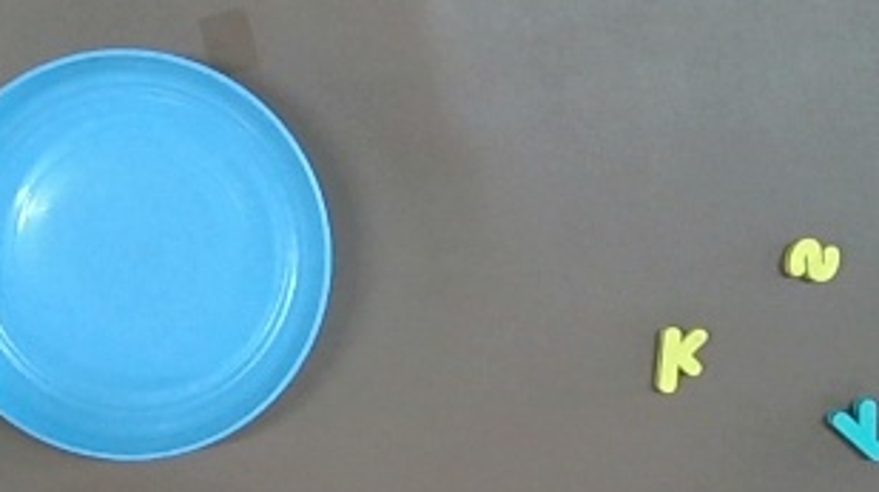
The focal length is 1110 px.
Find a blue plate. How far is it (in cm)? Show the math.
Pixel: (123, 254)
Edge pixels: (128, 49), (128, 459)
Span in pixels = 459 − 49 = 410 px
Actual span ≈ 19.9 cm
Depth = focal length × actual span ÷ span in pixels = 1110 × 19.9 ÷ 410 = 53.9 cm
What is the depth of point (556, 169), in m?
0.553
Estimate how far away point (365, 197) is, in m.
0.554
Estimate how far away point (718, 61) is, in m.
0.547
